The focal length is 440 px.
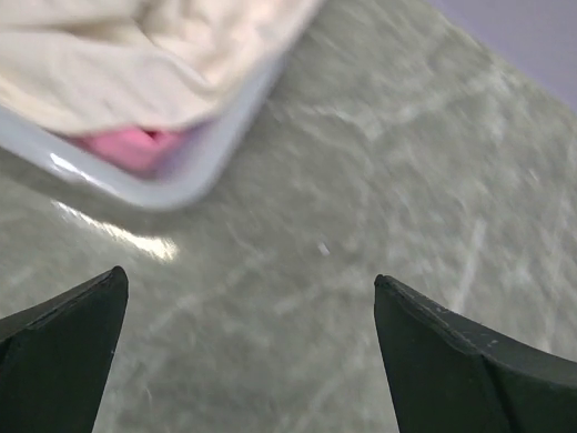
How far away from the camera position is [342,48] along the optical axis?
40.5 centimetres

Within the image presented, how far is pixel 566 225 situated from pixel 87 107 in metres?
0.470

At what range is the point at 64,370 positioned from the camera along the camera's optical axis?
101 mm

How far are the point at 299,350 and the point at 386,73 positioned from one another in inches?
10.44

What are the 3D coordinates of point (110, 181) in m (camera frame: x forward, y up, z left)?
(0.224, 0.018, 0.094)

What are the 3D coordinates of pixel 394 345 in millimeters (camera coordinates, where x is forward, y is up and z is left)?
(126, -37, -31)

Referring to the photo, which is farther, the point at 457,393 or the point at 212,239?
the point at 212,239

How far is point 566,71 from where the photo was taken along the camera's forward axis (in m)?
0.457

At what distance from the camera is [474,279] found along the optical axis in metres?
0.420

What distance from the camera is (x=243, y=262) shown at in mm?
349

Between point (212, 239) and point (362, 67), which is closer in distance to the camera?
point (212, 239)

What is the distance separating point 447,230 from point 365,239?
0.087 metres

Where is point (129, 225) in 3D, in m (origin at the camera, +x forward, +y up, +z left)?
(0.324, -0.007, 0.121)

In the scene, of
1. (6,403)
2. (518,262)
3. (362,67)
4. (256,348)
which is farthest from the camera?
(518,262)

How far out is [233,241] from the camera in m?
0.349

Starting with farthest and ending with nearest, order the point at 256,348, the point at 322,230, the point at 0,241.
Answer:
the point at 322,230 → the point at 256,348 → the point at 0,241

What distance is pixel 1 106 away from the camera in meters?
0.216

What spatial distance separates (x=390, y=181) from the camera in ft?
1.323

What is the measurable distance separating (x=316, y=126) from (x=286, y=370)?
209 mm

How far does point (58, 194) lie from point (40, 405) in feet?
0.835

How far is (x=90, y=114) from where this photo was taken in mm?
231

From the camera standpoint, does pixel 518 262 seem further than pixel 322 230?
Yes

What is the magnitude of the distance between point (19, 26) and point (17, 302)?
0.600 feet
